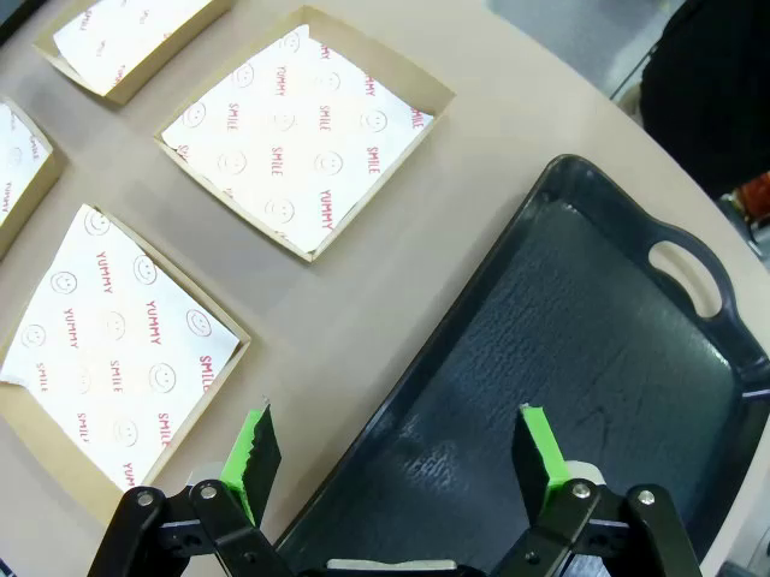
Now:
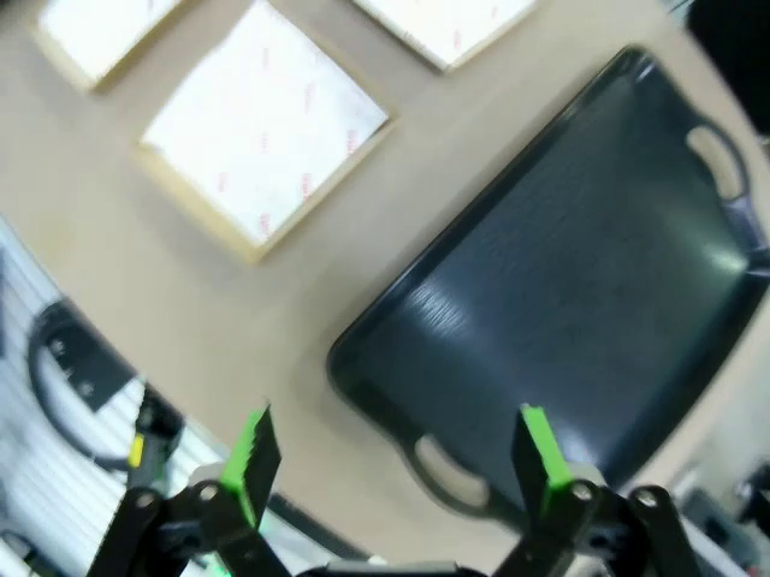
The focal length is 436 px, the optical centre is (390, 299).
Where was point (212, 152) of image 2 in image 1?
[67, 389]
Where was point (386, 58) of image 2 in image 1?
[238, 253]
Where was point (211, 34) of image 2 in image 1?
[54, 243]
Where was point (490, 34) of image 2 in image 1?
[367, 192]
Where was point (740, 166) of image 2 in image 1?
[718, 275]
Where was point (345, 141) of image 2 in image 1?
[201, 369]
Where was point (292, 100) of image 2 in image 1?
[138, 323]
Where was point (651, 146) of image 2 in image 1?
[602, 286]
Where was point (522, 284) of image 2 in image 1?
[450, 511]
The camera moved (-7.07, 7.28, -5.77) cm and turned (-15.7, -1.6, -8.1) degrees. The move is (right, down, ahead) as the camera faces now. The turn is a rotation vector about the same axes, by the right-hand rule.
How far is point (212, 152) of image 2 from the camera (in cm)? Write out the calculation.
Match in image 1: (67, 389)
Lens distortion: too large to triangulate
Estimated depth ≈ 28.3 cm
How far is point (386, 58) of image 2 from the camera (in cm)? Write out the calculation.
Match in image 1: (238, 253)
Lens distortion: too large to triangulate
Estimated depth ≈ 28.7 cm
